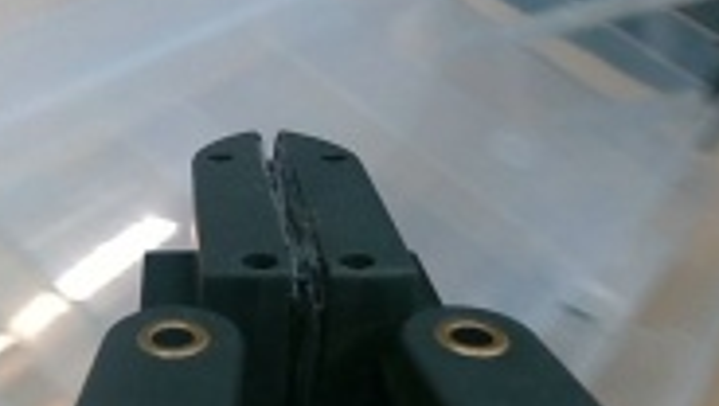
| Distance (pixel [717, 404], pixel [400, 372]) (inches) | 16 |
| depth at pixel [717, 404] (inches) | 17 |
| Distance (pixel [470, 392], pixel [302, 396]) (inches) | 1 |
| camera range to pixel [267, 368] (inches) | 3 |
| pixel [470, 392] distance from viewpoint (inches) | 3 |
| pixel [400, 372] camera depth (inches) | 3 |
| camera-to-pixel [279, 333] distance (inches) | 3 |
| depth at pixel [302, 396] (inches) | 4 |
